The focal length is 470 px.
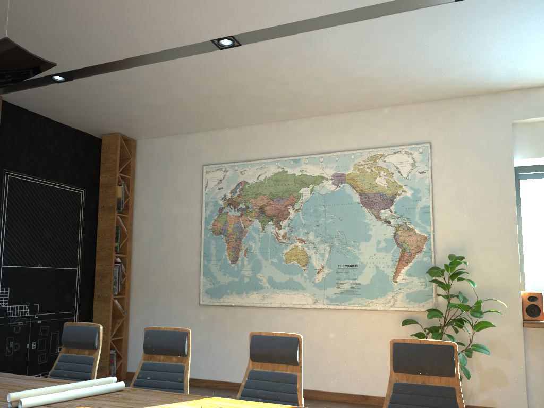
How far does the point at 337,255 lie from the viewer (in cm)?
608

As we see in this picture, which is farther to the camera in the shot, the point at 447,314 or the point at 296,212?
the point at 296,212

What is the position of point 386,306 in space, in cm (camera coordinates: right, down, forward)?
(140, 99, 577)

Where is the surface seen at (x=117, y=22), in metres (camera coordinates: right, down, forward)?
(-1.36, -1.78, 4.12)

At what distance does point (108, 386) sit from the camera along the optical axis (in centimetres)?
281

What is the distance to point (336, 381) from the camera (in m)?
5.92

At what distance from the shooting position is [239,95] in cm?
573

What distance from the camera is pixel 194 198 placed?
23.1ft

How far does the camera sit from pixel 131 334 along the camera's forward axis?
23.6 feet

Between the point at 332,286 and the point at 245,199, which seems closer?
the point at 332,286

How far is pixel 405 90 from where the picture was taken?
18.1 ft

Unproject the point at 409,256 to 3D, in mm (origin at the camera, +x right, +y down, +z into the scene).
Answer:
(1673, 372, 5733)

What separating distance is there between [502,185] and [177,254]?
4469 mm

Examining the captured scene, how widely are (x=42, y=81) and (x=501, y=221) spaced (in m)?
5.48

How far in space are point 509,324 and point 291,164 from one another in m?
3.31

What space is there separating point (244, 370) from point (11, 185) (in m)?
3.87

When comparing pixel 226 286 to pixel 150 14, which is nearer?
pixel 150 14

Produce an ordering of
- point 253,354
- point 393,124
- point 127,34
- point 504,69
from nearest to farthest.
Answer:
point 253,354, point 127,34, point 504,69, point 393,124

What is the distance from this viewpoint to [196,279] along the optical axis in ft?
22.5

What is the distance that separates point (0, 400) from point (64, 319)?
4.30 metres

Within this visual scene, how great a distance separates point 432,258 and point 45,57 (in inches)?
189

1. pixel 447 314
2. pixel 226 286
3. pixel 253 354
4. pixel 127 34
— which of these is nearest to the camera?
pixel 253 354

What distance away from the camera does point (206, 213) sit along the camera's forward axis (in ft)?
22.7
